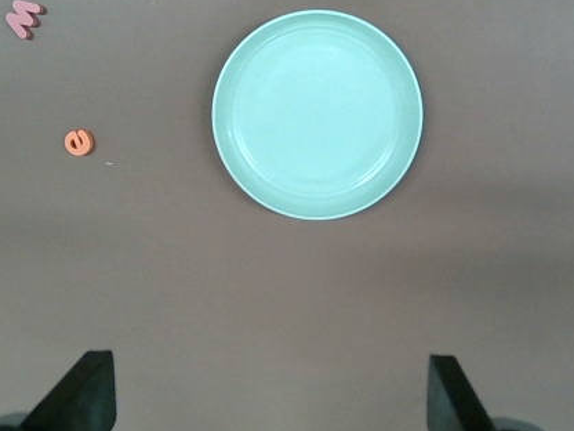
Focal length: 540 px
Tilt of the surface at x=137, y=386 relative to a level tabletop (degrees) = 0
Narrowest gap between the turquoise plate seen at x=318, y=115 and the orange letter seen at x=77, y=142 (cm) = 13
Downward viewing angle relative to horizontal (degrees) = 72
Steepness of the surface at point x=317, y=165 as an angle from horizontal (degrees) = 2
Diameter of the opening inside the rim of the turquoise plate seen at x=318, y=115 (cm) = 19
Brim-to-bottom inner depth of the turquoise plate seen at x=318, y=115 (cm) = 2
